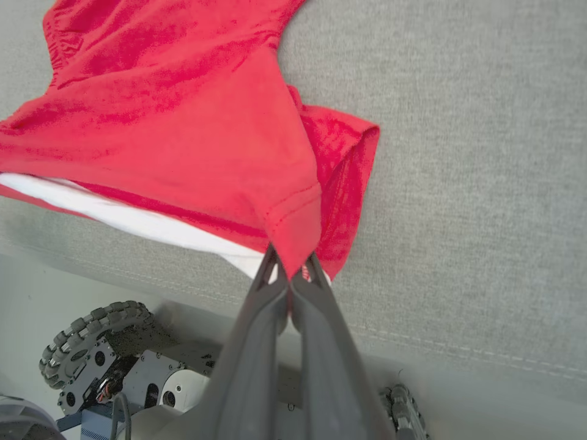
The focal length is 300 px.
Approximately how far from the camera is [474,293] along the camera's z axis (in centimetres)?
16.0

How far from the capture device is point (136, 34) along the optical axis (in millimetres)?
218

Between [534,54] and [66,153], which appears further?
[66,153]

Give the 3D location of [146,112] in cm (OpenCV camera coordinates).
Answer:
(-10.7, -7.9, 21.3)

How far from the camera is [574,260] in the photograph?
147 mm

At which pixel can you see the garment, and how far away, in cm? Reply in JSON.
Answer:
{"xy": [180, 122], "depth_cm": 20.4}

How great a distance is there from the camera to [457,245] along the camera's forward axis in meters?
0.162

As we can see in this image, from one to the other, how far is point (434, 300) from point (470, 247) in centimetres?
3.4

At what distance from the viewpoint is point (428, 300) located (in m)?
0.166

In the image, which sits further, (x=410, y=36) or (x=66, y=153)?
(x=66, y=153)

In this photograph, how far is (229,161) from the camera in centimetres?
18.6

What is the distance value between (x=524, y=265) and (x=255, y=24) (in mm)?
212

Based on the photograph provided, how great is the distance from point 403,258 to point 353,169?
0.057m

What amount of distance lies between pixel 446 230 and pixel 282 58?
144 millimetres

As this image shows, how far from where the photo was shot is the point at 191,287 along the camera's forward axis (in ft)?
0.685

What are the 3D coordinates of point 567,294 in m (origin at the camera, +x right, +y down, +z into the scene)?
(0.132, 0.036, 0.148)

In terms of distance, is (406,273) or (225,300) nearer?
(406,273)

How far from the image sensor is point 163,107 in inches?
8.26
